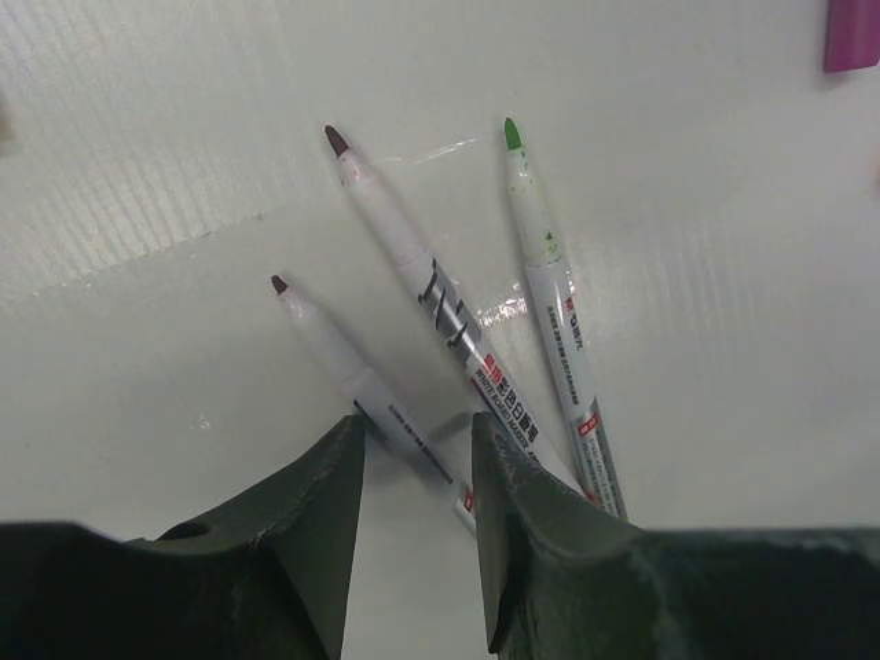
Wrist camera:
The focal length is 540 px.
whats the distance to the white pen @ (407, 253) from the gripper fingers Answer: 48 mm
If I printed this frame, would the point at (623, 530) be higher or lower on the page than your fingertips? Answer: Lower
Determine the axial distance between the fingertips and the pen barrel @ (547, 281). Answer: 21 mm
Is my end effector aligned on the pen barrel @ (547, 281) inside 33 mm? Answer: No
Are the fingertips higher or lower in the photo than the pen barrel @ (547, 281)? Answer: Lower
